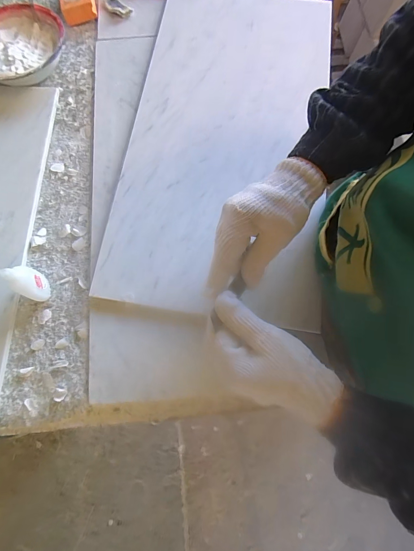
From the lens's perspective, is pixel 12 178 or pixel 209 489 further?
pixel 209 489

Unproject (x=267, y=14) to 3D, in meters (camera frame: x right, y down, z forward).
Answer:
(0.111, -0.484, 0.524)

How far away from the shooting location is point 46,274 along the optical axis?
15.88 inches

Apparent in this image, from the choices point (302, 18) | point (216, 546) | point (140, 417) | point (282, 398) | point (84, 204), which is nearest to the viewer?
point (282, 398)

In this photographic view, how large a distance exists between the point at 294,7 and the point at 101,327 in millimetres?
657

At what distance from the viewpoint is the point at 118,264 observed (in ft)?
1.266

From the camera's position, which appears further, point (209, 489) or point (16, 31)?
point (209, 489)

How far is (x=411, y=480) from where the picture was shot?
0.804ft

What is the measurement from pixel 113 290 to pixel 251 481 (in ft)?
3.324

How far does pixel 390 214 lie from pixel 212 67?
0.413m

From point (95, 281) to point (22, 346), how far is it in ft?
0.420

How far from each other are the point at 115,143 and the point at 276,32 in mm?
360

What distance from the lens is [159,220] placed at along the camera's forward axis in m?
0.406

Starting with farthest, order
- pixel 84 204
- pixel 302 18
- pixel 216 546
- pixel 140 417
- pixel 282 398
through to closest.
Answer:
pixel 216 546 → pixel 302 18 → pixel 84 204 → pixel 140 417 → pixel 282 398

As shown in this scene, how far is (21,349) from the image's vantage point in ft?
1.241

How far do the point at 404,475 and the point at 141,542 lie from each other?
3.603 ft

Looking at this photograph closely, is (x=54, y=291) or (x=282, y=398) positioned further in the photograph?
(x=54, y=291)

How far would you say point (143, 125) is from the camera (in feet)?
1.464

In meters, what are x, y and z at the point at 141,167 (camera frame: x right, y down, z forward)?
(-0.099, -0.163, 0.428)

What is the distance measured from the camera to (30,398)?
36.6 cm

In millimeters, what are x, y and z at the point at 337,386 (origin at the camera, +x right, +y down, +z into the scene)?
(114, 97, 269)

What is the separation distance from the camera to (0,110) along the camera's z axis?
1.478 feet

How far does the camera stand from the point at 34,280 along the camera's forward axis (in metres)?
0.367
